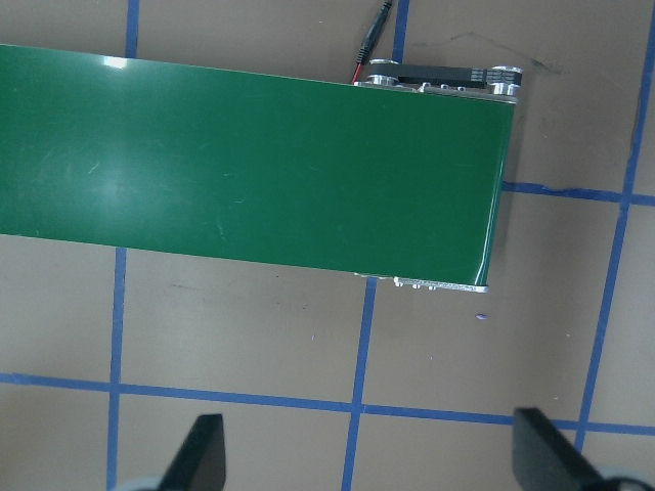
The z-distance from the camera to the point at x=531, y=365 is 0.477 metres.
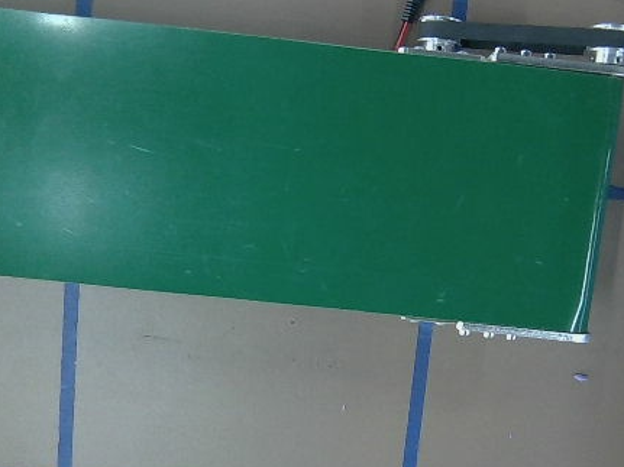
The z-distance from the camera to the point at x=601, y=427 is 0.451 metres.
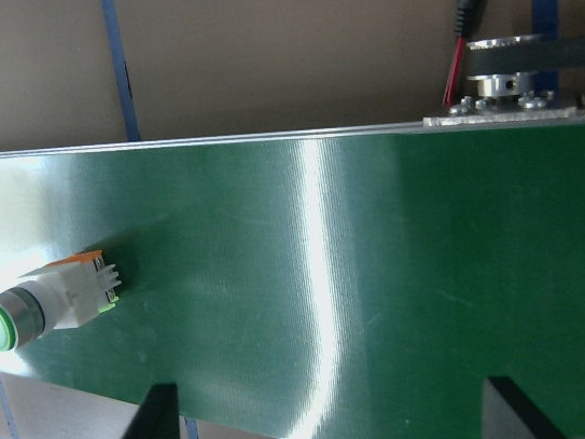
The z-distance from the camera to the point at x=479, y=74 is 0.187 metres.
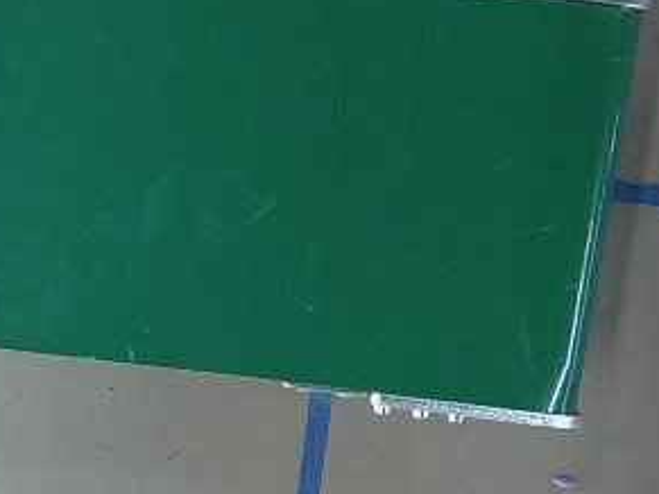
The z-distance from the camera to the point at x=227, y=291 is 0.381 metres.
